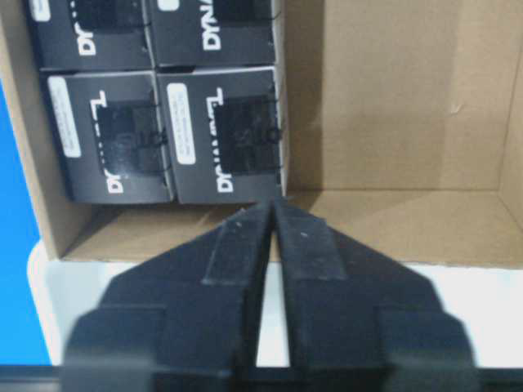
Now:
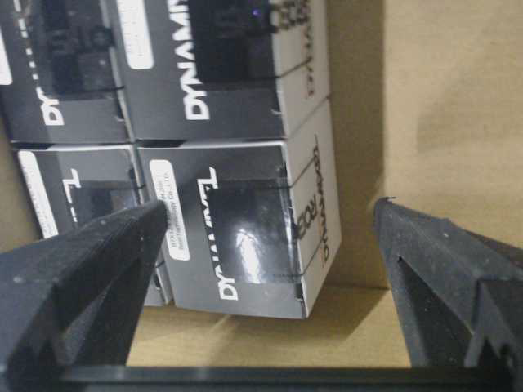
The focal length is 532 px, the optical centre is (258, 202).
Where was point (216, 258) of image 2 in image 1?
[217, 160]
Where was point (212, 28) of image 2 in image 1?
out of view
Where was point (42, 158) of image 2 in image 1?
[72, 83]
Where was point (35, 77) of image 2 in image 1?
[74, 14]
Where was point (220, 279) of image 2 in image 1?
[219, 176]
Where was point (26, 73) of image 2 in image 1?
[66, 10]
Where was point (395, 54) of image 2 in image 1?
[333, 10]
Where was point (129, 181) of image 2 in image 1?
[149, 100]
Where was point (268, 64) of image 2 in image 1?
[268, 9]
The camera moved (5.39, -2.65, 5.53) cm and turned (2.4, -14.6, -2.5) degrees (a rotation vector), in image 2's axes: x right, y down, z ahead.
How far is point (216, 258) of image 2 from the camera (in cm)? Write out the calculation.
Same point in image 1: (217, 160)
Lens distortion: small
With the camera's turn undone = (217, 160) rotated by (-2.4, 14.6, 2.5) degrees = (355, 183)
Parallax in x = 355 - 216 = 139 px
Pixels from centre = 355 - 258 = 97 px
Depth = (focal length * move right - pixels from centre * move ahead) / parallax = (532 * 5.39 - 97 * 5.53) / 139 = (2867.48 - 536.41) / 139 = 2331.07 / 139 = 16.8 cm
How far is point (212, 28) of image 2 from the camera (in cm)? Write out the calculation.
Same point in image 1: out of view, so can't triangulate
Depth: about 13.7 cm
